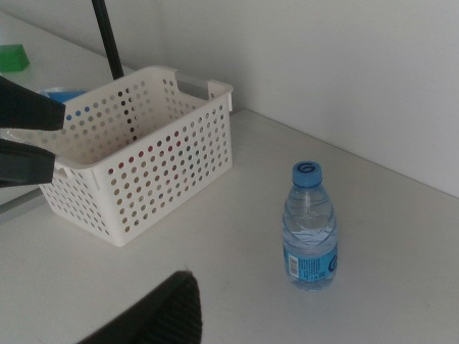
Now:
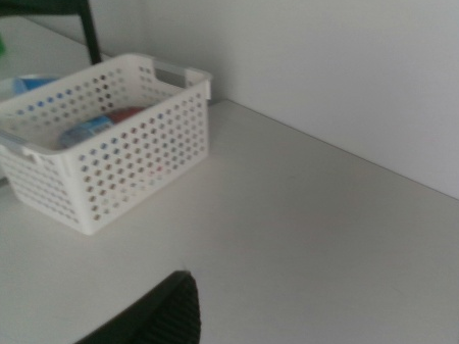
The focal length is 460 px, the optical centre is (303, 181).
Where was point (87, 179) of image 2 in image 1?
[116, 192]
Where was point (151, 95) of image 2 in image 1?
[175, 107]
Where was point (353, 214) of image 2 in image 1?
[376, 222]
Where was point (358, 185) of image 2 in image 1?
[380, 192]
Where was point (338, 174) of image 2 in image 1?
[359, 181]
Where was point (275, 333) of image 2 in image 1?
[303, 342]
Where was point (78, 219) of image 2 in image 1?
[108, 231]
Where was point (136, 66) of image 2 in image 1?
[159, 79]
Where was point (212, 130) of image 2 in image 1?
[234, 139]
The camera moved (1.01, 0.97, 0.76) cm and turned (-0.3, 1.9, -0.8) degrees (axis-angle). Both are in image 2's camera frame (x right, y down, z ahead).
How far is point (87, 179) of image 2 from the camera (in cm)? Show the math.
In image 1: (116, 192)
Lens distortion: small
Without the rotation = (116, 192) rotated by (0.3, -1.9, 0.8) degrees = (98, 187)
Shift in x = 98 - 87 = 11 px
Pixels from centre = 98 - 303 = -205 px
Depth = (focal length * move right - pixels from centre * move ahead) / shift = (460 * 1.01 - (-205) * 0.76) / 11 = (464.6 - (-155.8)) / 11 = 620.4 / 11 = 56.4 cm
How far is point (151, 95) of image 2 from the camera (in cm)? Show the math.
In image 1: (175, 107)
Lens distortion: small
Without the rotation = (175, 107) rotated by (0.3, -1.9, 0.8) degrees = (159, 102)
Shift in x = 159 - 151 = 8 px, too small to triangulate
Depth ~ 76.2 cm
